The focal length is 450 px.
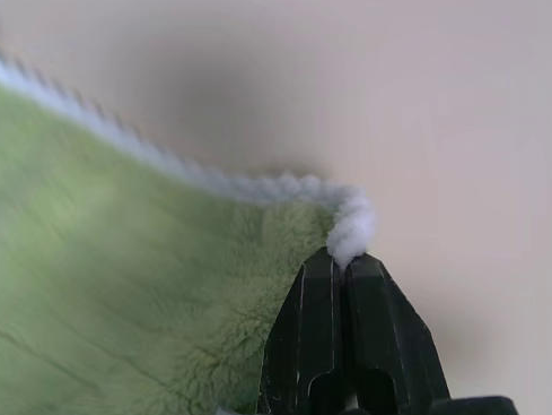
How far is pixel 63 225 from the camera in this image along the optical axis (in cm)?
13.8

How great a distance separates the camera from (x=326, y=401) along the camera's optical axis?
0.08 metres

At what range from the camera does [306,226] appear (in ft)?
0.44

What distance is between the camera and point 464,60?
18.8 cm

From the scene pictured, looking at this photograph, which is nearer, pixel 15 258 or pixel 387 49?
pixel 15 258

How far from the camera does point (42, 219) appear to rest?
5.44 inches

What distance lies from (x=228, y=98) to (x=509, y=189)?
114 mm

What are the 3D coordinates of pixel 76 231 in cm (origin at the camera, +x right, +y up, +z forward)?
(-6.2, -0.7, 13.8)

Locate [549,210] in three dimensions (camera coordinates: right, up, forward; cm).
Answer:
(10.4, -0.1, 16.6)

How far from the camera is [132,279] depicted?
135 mm

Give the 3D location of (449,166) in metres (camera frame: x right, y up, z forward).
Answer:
(0.067, 0.016, 0.170)

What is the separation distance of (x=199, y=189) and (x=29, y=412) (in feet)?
0.26

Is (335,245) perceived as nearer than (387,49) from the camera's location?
Yes

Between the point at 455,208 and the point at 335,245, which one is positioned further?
the point at 455,208

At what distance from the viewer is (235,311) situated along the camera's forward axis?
0.13 m

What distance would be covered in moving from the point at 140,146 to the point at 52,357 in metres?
0.07

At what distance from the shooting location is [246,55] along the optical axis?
0.18m

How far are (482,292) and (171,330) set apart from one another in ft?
0.35

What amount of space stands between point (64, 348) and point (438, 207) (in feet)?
0.44

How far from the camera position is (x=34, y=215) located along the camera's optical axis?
0.14 meters

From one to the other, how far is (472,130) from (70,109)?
148 mm
